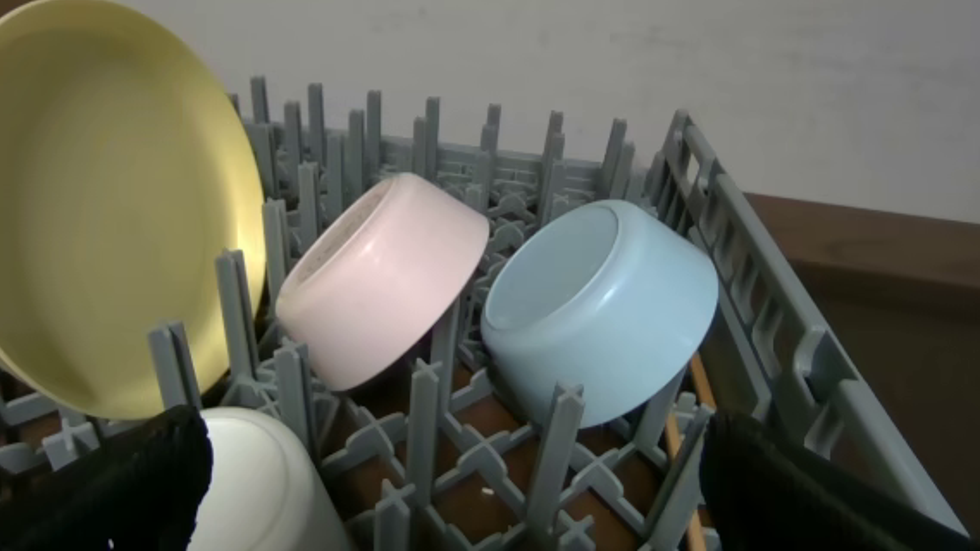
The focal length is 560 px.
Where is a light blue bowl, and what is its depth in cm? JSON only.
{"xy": [600, 310], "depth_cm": 22.7}
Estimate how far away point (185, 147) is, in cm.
30.1
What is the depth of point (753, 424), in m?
0.083
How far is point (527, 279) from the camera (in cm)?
27.6
